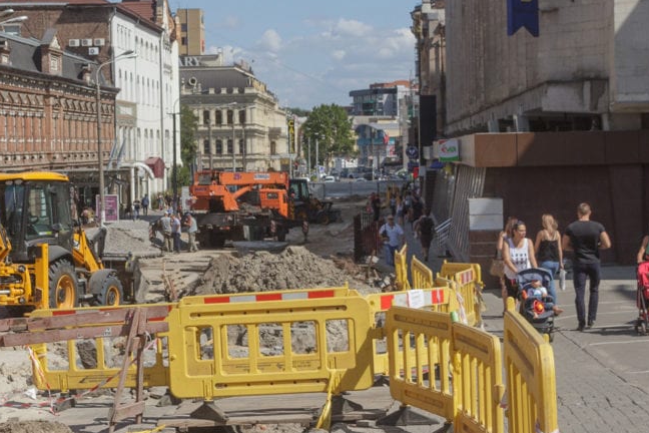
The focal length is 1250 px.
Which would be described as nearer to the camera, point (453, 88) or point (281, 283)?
point (281, 283)

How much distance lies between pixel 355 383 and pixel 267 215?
36.2 meters

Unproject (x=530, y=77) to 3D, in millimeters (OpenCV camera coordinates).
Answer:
(5513, -3718, 33900)

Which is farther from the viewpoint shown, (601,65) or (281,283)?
(601,65)

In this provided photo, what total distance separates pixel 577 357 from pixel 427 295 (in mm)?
3030

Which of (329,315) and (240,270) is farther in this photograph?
(240,270)

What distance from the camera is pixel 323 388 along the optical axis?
39.0ft

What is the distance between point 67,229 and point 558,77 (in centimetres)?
1462

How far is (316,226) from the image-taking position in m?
62.7

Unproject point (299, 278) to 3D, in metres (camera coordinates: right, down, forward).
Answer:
(-0.53, 1.32, 26.61)

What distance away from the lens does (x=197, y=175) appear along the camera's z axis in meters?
51.4

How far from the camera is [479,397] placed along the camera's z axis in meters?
9.26

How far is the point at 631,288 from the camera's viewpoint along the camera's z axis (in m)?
24.0

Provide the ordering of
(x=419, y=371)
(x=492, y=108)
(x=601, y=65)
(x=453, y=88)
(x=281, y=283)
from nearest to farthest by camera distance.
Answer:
(x=419, y=371) < (x=281, y=283) < (x=601, y=65) < (x=492, y=108) < (x=453, y=88)

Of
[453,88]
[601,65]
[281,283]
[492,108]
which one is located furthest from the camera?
[453,88]

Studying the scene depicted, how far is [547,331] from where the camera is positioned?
1545 centimetres

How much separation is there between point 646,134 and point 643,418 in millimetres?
18342

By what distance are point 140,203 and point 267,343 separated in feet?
190

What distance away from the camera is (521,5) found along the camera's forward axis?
3170 cm

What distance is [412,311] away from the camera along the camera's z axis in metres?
11.1

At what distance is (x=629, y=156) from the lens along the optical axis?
28.5 metres

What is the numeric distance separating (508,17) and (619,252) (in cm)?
735

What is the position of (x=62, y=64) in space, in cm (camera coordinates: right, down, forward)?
(-1606, -931, 7588)
